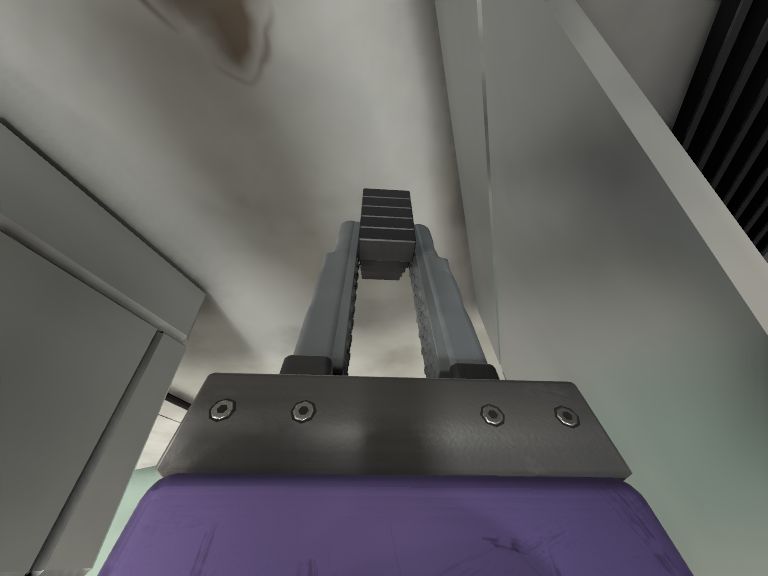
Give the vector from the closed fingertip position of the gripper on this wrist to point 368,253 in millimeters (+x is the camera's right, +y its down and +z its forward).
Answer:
(-7, 14, -34)

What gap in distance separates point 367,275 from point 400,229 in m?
0.053

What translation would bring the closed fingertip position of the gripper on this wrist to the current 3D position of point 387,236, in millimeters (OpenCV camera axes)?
(1, 7, -38)

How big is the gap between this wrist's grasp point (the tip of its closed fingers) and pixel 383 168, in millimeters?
76

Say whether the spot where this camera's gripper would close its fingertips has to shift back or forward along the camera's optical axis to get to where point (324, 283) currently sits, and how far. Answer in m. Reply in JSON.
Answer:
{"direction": "back", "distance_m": 0.057}

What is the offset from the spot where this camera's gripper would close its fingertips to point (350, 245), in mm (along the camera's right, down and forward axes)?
(-16, 9, -30)

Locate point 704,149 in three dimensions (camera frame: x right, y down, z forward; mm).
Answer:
(144, -62, 132)

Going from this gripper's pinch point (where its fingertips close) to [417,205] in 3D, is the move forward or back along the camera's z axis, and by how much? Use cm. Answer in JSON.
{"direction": "forward", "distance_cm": 7.4}

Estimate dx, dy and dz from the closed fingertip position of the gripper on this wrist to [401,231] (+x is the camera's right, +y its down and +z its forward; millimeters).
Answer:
(8, 4, -34)

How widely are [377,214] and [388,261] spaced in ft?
0.077

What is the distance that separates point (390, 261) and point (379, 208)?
0.026 m

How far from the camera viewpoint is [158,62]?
0.525 ft

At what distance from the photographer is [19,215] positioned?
165 mm

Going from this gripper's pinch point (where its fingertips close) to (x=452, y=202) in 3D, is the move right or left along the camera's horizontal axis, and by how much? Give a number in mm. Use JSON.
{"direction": "right", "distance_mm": 56}

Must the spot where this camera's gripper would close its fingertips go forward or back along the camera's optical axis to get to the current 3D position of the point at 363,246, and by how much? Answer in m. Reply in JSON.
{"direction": "back", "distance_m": 0.037}

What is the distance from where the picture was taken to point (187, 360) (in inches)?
14.60

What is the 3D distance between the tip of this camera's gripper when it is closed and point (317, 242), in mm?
109

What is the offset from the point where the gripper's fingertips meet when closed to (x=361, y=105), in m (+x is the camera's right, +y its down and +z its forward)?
(-0.014, -0.085, 0.018)

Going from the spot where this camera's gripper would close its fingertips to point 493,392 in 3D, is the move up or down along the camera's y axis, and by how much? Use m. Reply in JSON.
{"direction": "down", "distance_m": 0.051}

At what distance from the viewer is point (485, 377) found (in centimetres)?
7.6
